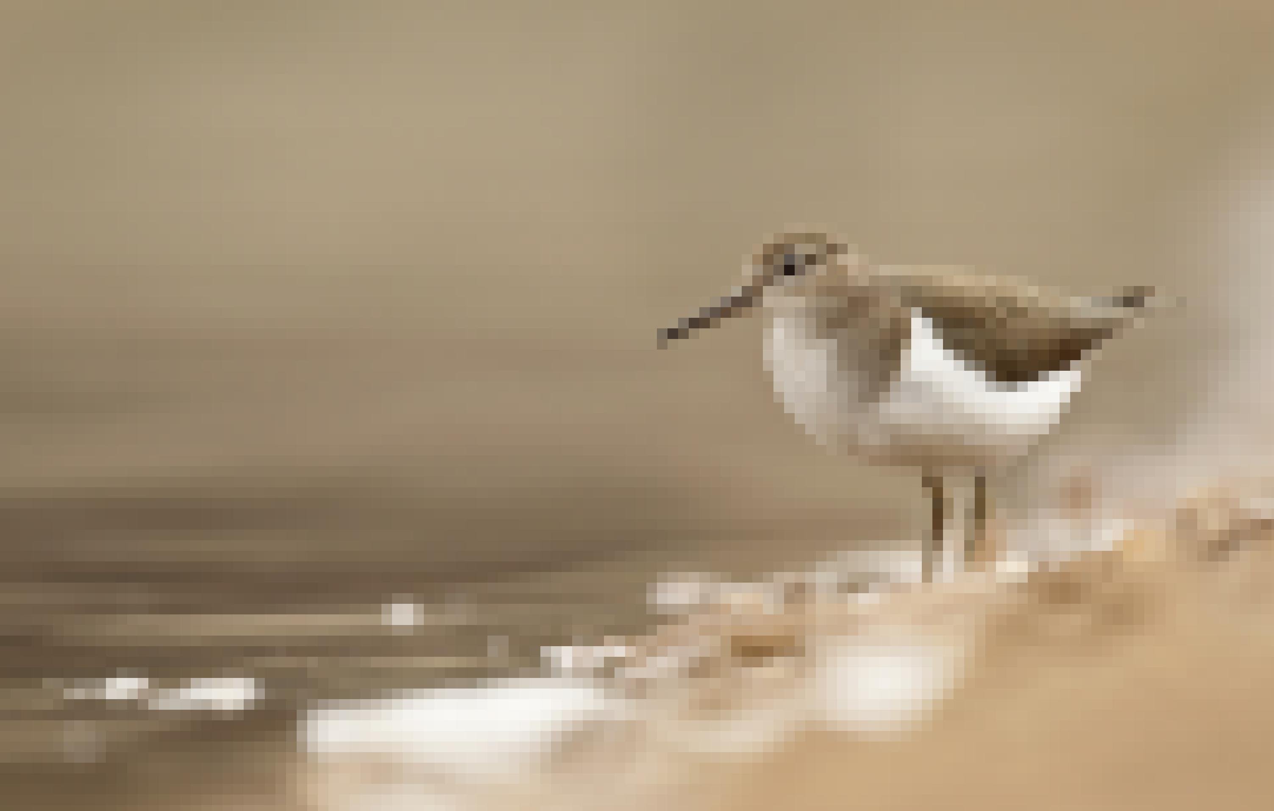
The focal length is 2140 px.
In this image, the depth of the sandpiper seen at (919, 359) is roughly 0.912 meters.
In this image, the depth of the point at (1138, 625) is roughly 0.709 meters.
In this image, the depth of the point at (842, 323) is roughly 0.920 meters.
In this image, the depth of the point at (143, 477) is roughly 1.283 meters.
